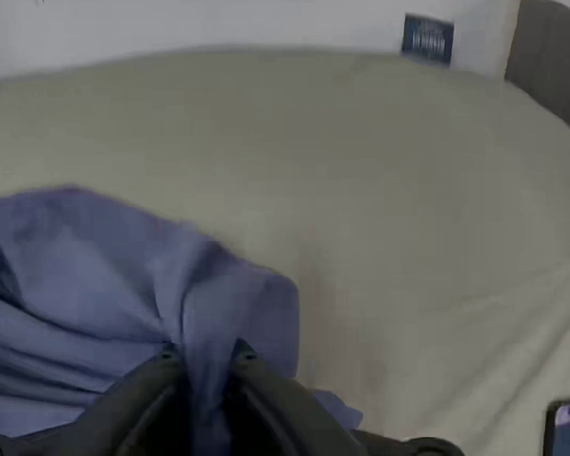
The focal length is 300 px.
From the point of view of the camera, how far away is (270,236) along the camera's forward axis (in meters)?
0.293

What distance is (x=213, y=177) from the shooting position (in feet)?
1.140

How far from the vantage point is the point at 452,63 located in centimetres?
82.1

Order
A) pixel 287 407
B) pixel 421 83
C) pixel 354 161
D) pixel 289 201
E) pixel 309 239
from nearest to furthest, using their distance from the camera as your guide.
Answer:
pixel 287 407 < pixel 309 239 < pixel 289 201 < pixel 354 161 < pixel 421 83

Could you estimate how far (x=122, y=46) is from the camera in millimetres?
763

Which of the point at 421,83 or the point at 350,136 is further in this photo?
the point at 421,83

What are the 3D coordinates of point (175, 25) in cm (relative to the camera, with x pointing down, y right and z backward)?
(-61.8, -30.5, -73.5)

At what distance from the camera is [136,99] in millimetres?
505

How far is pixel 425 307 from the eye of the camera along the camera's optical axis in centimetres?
25.1

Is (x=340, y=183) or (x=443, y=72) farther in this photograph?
(x=443, y=72)

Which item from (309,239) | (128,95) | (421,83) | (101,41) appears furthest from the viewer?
(101,41)

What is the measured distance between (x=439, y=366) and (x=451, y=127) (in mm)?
414

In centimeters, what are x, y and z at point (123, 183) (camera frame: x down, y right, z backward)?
(-5.5, -19.7, -33.1)

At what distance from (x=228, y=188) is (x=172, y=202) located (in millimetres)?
66

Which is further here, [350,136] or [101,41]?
[101,41]

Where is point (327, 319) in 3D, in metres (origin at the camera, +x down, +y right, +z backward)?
(0.074, 0.037, -0.241)

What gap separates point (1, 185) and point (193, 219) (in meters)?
0.332

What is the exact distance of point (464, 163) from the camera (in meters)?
0.398

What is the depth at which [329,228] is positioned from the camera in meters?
0.305

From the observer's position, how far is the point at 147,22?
0.715 metres

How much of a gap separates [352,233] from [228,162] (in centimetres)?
17.6

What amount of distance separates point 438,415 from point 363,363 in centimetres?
7.9

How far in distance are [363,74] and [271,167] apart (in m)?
0.437
